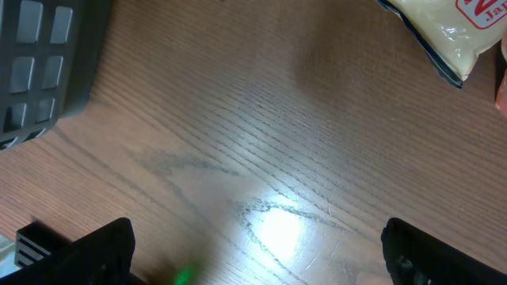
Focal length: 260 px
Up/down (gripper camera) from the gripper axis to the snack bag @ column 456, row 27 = up
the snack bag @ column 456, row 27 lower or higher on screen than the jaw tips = higher
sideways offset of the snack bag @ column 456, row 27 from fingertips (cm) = 10 to the right
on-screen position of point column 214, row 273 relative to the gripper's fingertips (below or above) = below
